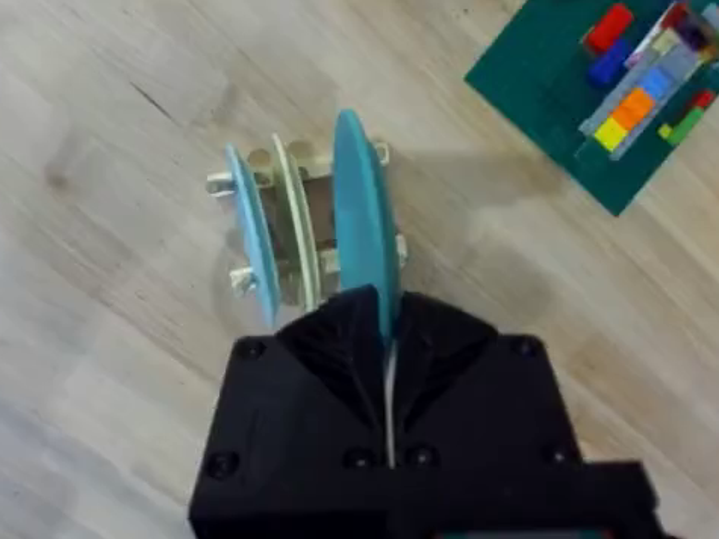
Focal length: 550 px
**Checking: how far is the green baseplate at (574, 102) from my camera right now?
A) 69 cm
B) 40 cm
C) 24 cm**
B

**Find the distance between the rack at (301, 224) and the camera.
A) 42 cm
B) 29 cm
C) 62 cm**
B

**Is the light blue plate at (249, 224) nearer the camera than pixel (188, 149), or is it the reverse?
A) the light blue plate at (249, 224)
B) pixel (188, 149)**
A

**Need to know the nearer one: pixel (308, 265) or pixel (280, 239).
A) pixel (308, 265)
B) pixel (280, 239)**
A

